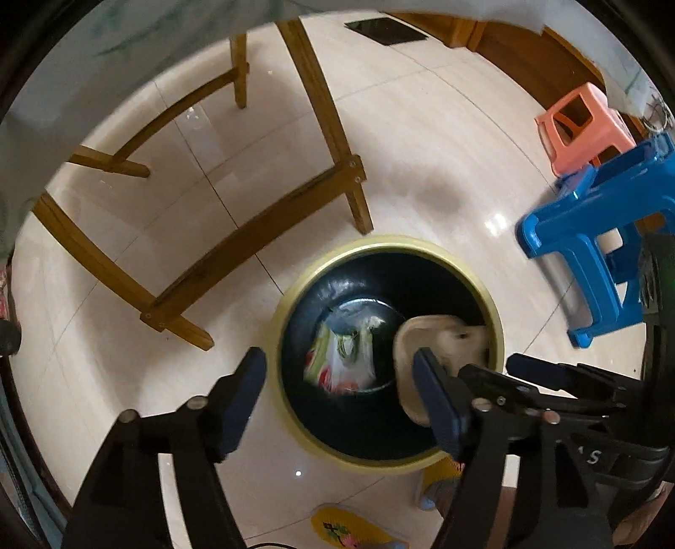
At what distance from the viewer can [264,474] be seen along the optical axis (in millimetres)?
423

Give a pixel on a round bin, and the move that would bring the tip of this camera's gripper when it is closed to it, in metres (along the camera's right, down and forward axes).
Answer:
[392, 243], offset (0.054, -0.075, 0.111)

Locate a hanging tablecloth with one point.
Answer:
(85, 63)

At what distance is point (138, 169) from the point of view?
48.3cm

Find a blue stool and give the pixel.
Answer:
(591,237)

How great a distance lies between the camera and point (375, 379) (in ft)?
1.453

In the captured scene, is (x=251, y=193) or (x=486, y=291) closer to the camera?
(x=486, y=291)

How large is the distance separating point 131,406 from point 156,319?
13.75 inches

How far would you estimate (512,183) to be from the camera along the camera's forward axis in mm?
534

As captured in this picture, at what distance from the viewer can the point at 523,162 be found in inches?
21.63

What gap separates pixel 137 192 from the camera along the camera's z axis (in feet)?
1.721

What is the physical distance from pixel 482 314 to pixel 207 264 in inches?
13.82

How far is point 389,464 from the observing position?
20.9cm

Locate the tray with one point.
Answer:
(439, 338)

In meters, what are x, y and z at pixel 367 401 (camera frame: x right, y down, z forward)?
(0.053, 0.194, 0.408)

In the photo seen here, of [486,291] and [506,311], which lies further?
[506,311]

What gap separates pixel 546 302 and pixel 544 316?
0.038 metres

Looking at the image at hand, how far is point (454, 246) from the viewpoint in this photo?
50.2 centimetres

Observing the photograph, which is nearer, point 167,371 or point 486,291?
point 486,291

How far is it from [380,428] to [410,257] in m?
0.220

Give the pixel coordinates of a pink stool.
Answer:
[582,127]

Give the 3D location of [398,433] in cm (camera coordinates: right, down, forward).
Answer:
(7.6, 18.1, 27.9)
